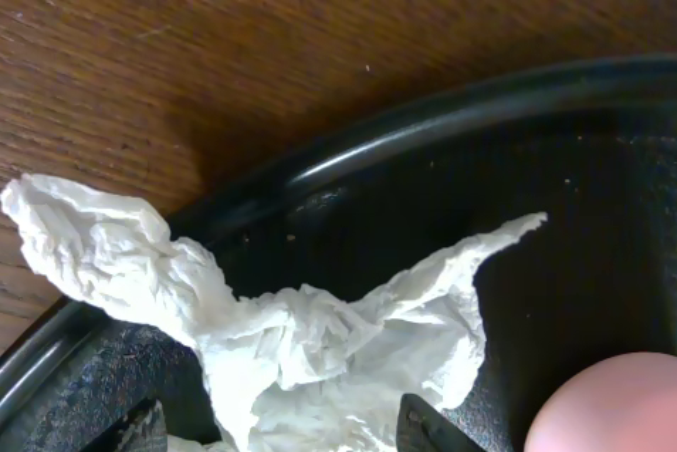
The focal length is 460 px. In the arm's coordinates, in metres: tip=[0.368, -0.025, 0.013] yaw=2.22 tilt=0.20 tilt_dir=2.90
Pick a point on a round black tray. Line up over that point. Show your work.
Round black tray: at (593, 142)
Spot straight below the gripper: (280, 420)
Error right in the picture ≈ 0.077 m
Error up in the picture ≈ 0.055 m
Picture right, in the arm's axes = (cos(yaw), sin(yaw)) = (cos(2.22), sin(2.22)) = (-0.605, 0.797)
Picture up, in the arm's axes = (-sin(yaw), cos(yaw)) = (-0.797, -0.605)
Move = error right · picture right + error up · picture up = 0.077 · (-0.605, 0.797) + 0.055 · (-0.797, -0.605) = (-0.090, 0.028) m
Goal = tip + move = (0.368, -0.025) + (-0.090, 0.028) = (0.278, 0.003) m
Distance to move = √((-0.090)² + 0.028²) = 0.094 m
Lined up before the move (within 0.02 m)? 0.094 ≥ 0.02, so no
